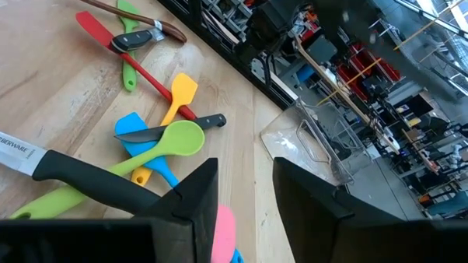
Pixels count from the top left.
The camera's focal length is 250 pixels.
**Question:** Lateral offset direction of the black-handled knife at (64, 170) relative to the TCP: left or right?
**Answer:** left

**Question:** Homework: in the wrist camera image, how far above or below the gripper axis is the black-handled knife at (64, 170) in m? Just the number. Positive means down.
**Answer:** +0.043

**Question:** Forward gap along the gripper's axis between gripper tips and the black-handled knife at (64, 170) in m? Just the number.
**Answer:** 0.067

